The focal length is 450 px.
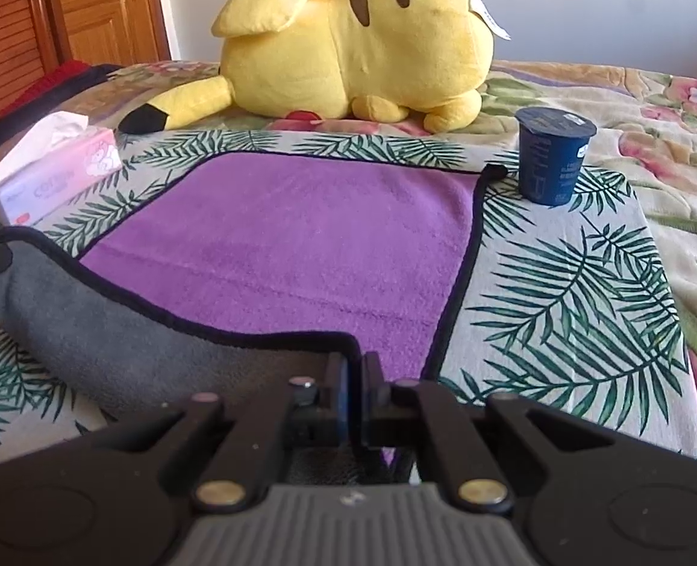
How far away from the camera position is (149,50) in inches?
60.16

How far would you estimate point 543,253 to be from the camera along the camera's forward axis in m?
0.280

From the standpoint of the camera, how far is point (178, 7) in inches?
60.14

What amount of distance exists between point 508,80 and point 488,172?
359mm

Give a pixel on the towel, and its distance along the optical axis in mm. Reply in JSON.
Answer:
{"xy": [292, 236], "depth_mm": 307}

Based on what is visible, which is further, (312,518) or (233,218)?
(233,218)

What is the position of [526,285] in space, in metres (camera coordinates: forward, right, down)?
(0.257, 0.108, 0.002)

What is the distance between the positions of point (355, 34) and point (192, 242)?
350 millimetres

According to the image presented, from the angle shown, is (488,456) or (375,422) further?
(375,422)

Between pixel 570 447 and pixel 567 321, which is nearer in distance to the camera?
pixel 570 447

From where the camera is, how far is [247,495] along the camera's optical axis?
0.185 feet

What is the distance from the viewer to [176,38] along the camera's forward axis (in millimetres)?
1626

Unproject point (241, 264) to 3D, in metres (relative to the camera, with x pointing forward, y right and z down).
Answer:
(0.288, -0.071, -0.012)

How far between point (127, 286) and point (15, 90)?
2.537ft

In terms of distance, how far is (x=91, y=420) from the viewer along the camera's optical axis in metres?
0.191

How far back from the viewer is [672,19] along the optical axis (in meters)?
0.943

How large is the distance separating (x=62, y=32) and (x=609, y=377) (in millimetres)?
1080

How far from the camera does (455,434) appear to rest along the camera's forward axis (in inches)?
2.91
